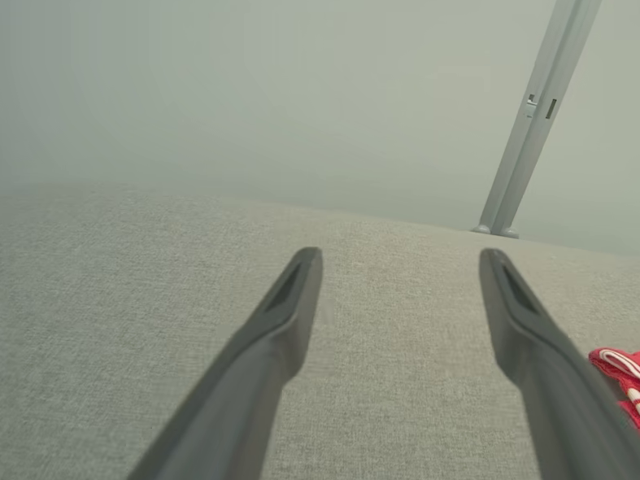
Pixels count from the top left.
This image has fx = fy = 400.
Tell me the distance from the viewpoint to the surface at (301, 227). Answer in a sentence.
The surface at (301, 227) sits 41 cm from the camera.
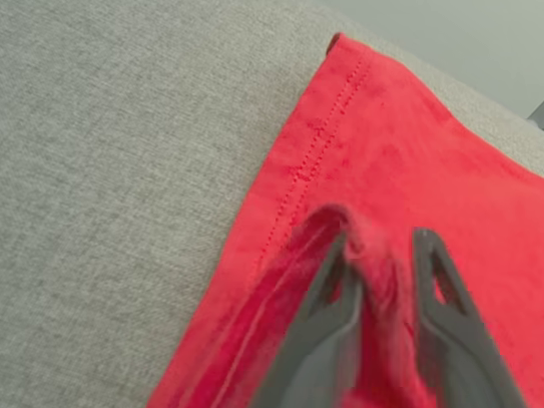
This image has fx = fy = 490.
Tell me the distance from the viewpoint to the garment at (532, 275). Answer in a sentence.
The garment at (532, 275) sits 19 cm from the camera.
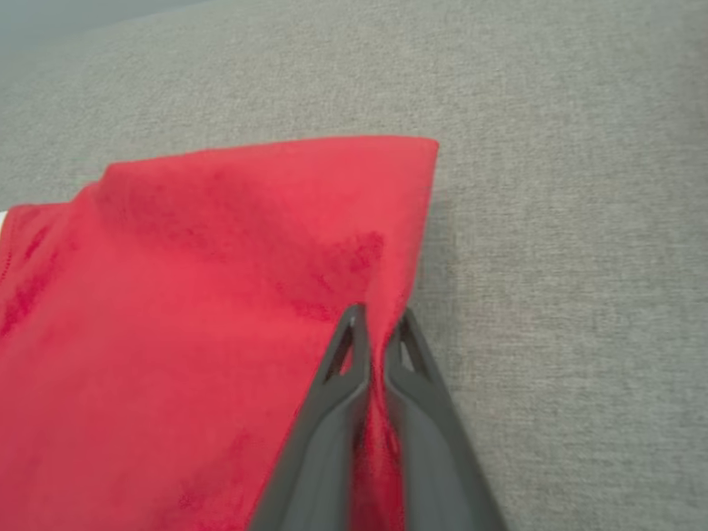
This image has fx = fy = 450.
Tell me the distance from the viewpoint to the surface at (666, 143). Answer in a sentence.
The surface at (666, 143) sits 17 cm from the camera.
